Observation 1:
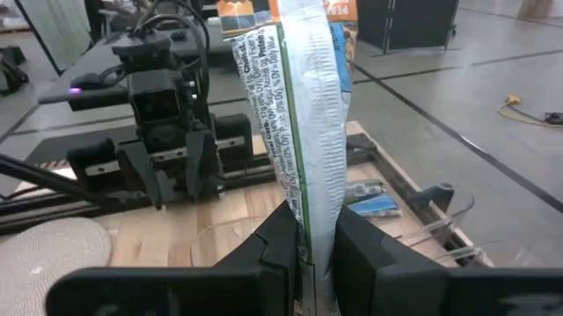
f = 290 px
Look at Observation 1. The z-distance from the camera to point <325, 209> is 8 cm.
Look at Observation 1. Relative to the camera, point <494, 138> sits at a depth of 212 cm.
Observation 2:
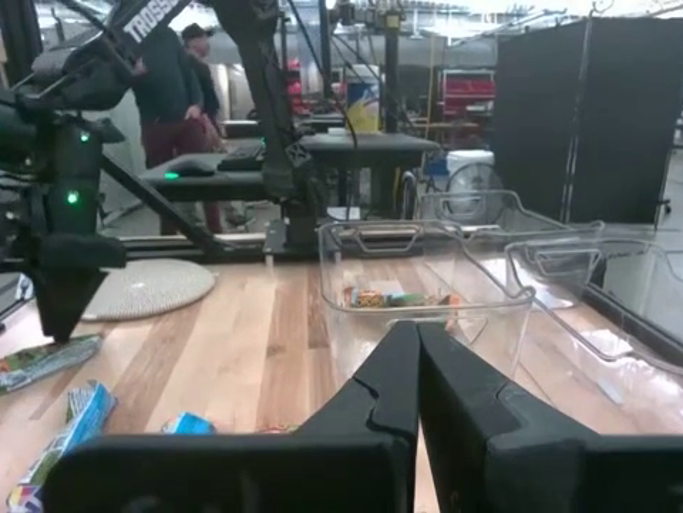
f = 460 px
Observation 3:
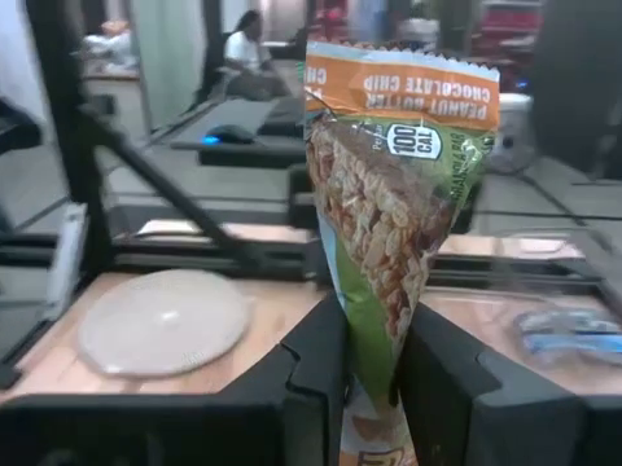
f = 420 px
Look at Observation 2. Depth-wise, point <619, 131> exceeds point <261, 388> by 296 cm.
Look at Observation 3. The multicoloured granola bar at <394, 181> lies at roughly 8 cm from the camera.
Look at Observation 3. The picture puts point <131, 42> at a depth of 373 cm.
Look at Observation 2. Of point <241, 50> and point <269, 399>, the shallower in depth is point <269, 399>.
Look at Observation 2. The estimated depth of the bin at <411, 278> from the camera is 68 cm.
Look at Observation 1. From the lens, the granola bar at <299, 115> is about 8 cm away.
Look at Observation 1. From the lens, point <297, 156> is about 8 cm away.
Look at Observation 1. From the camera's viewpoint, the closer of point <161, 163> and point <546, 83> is point <161, 163>.
